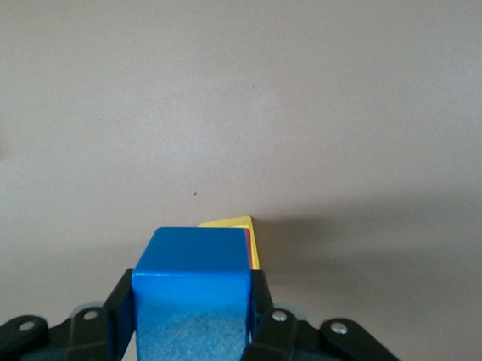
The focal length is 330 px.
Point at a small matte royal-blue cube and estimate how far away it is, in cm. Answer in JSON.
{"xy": [191, 278], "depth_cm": 13.4}
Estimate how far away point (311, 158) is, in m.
0.300
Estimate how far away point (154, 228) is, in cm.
32.0
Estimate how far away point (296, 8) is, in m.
0.299
